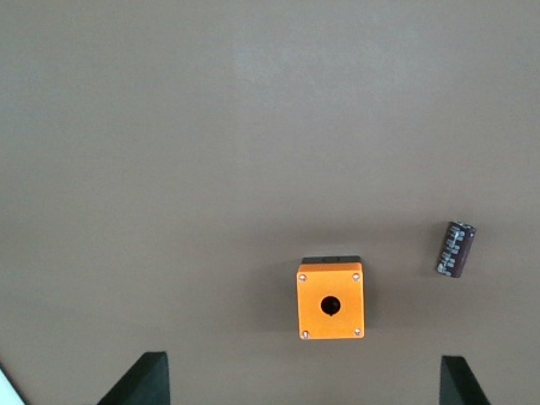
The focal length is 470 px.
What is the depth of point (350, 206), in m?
0.56
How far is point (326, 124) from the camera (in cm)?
54.1
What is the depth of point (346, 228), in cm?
56.1
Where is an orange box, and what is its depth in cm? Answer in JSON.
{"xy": [329, 298], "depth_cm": 51.9}
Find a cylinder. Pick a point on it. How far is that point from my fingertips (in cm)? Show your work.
Where the fingertips would meet: pixel (308, 367), depth: about 16.4 cm
Cylinder: pixel (455, 249), depth: about 53.8 cm
Forward = object depth - fingertip depth = 53.8 - 16.4 = 37.4 cm
Right of the fingertips: about 14.5 cm
Down from the fingertips: about 0.0 cm
Straight-line distance = sqrt(forward^2 + right^2 + down^2) = sqrt(37.4^2 + 14.5^2 + 0.0^2) = 40.1 cm
